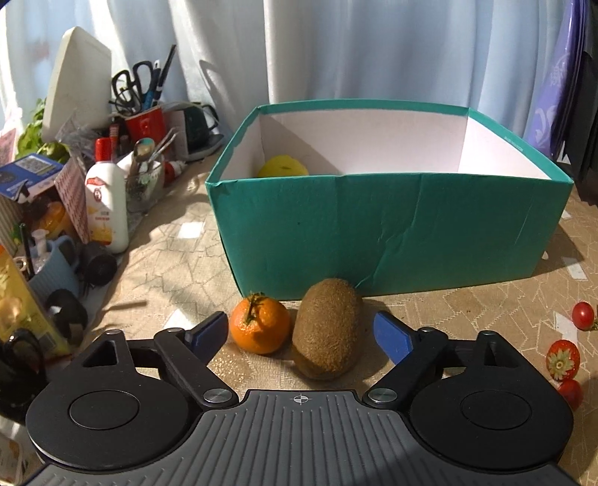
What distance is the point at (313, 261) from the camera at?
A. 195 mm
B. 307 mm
A.
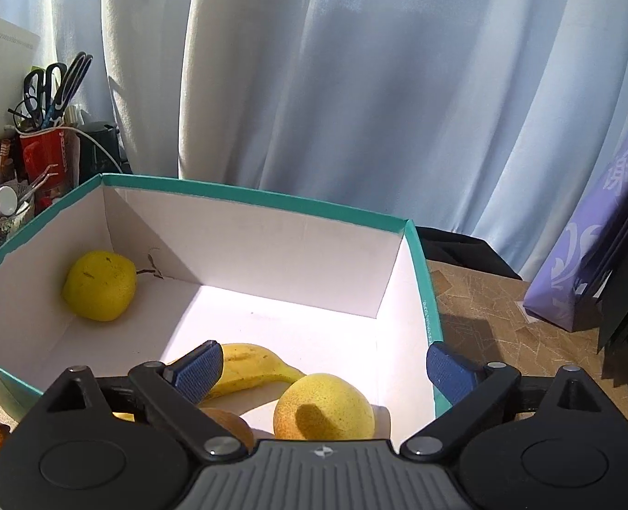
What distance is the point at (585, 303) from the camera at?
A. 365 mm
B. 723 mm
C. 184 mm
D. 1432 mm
A.
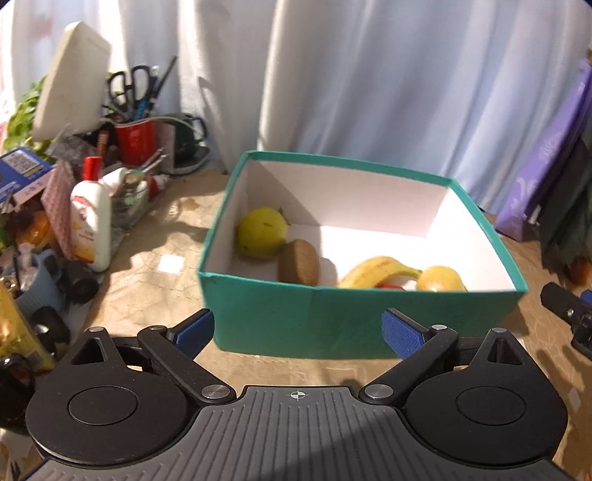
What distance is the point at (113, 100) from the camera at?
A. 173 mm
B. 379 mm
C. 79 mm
B.
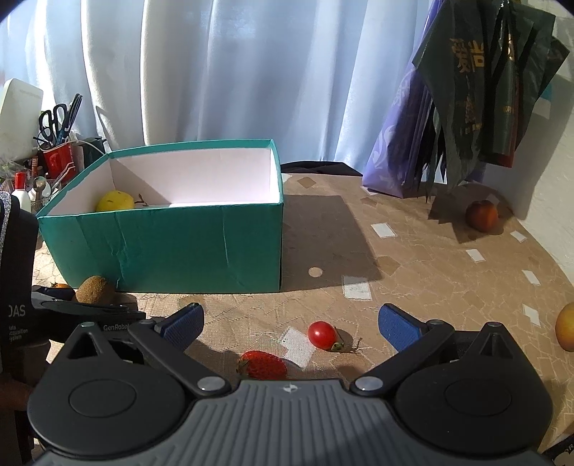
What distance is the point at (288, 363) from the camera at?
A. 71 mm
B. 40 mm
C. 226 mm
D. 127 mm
C.
